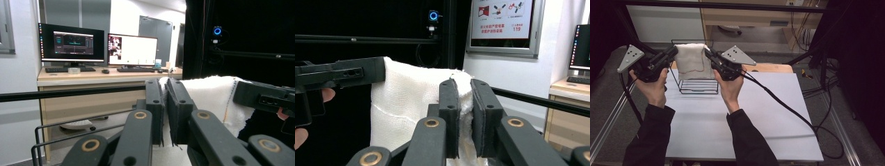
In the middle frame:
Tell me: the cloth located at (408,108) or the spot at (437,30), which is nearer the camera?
the cloth located at (408,108)
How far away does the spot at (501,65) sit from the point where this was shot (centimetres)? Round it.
145 cm
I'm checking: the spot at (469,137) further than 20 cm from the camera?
no
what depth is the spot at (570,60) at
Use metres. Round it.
1.46 m
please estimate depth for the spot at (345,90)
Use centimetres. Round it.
122 cm
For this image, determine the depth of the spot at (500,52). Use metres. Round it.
1.43 m
